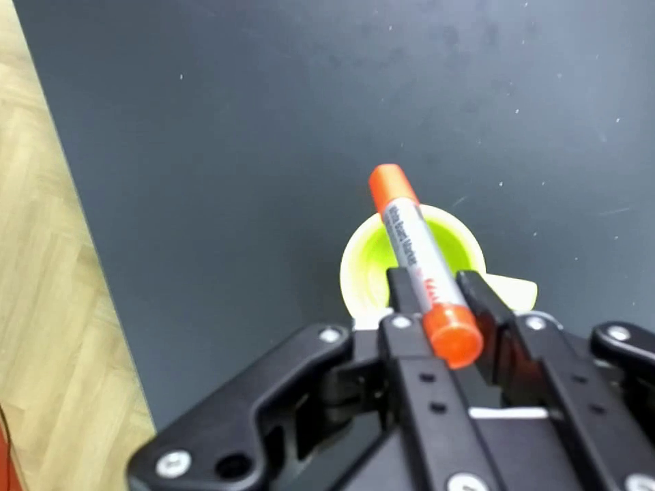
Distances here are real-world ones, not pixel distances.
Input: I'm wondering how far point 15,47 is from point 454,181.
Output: 136.2 centimeters
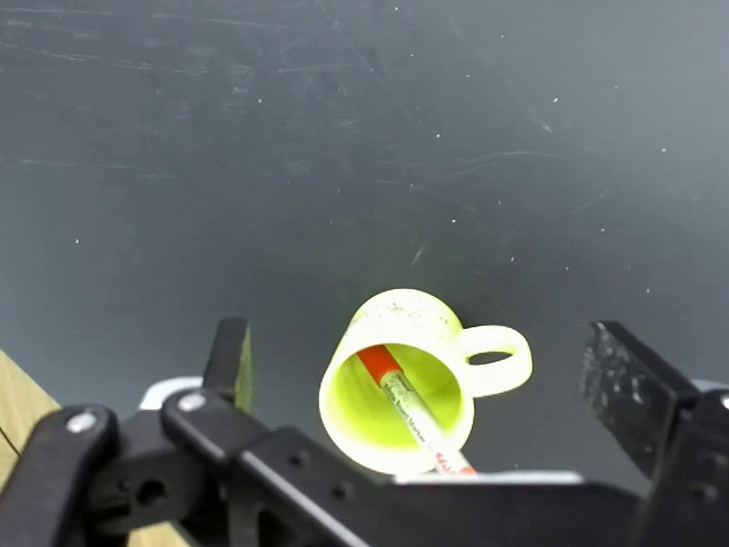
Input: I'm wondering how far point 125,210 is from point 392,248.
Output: 19.9 centimeters
